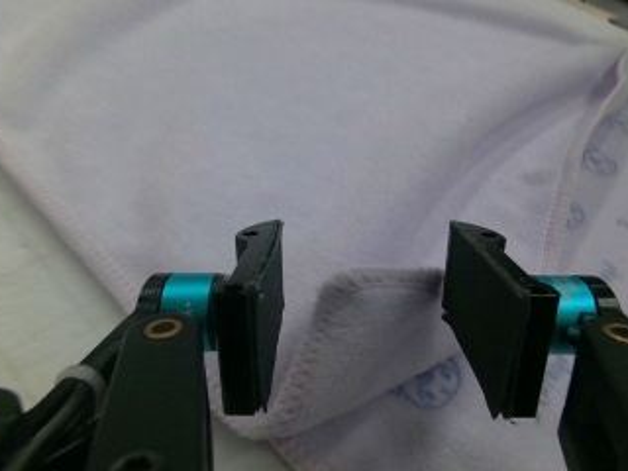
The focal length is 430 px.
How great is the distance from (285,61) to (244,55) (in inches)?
0.81

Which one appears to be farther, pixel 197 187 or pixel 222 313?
pixel 197 187

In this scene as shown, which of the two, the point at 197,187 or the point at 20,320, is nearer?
the point at 20,320

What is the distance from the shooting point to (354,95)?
20.8 centimetres

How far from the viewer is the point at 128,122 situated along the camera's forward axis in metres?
0.170

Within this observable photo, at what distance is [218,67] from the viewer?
7.92 inches

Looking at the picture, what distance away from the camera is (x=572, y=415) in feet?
0.222

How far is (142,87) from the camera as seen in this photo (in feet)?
0.602

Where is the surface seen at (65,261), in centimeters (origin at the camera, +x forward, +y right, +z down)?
(13.2, -7.6, 0.8)

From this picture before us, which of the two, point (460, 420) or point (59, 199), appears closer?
point (460, 420)

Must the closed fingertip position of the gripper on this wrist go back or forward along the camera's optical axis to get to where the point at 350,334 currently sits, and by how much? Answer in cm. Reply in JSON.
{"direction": "back", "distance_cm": 1.8}

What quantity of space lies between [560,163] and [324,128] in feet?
0.365

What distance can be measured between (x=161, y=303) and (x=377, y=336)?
0.048 m

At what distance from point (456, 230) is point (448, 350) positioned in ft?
0.113

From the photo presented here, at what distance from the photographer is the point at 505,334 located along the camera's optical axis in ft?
0.241

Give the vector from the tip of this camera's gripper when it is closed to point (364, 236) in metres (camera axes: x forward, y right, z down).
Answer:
(0.029, 0.004, -0.007)

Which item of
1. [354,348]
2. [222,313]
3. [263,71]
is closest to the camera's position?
[222,313]

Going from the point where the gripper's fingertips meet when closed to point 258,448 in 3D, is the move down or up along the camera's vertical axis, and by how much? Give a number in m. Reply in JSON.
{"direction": "down", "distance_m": 0.038}

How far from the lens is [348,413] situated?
0.316 feet

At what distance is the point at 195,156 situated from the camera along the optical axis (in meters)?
0.165

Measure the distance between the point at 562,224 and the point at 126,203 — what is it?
164mm

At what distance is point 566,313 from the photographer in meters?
0.073

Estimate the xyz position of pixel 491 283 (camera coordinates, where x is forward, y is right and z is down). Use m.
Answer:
(0.079, 0.033, 0.009)

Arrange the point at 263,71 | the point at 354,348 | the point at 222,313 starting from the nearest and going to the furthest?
the point at 222,313 < the point at 354,348 < the point at 263,71

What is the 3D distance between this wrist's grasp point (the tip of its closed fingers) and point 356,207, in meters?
0.047

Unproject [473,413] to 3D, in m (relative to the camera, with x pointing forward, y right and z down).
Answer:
(0.100, 0.038, 0.042)

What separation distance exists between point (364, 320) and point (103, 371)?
0.054m
